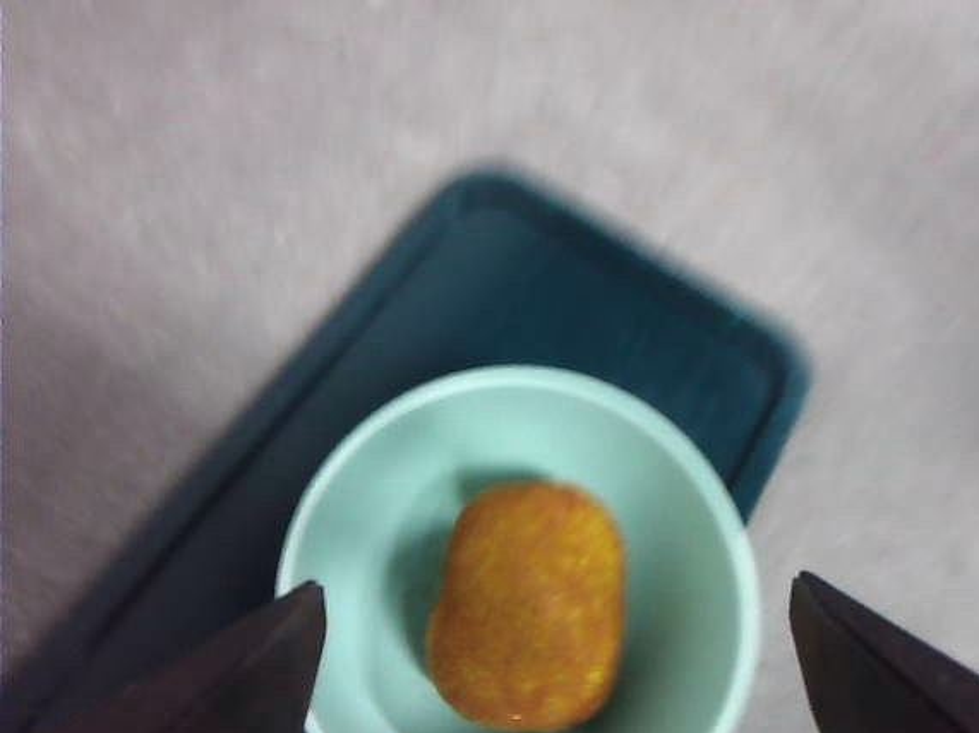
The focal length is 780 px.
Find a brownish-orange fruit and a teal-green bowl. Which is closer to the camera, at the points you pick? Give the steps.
Brownish-orange fruit: pixel (523, 603), depth ~ 20.8 cm
Teal-green bowl: pixel (684, 516), depth ~ 22.9 cm
Compare the depths: 20.8 < 22.9
Closer to the camera: brownish-orange fruit
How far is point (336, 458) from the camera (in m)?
0.208
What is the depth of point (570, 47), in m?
0.349
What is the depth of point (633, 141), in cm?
33.4
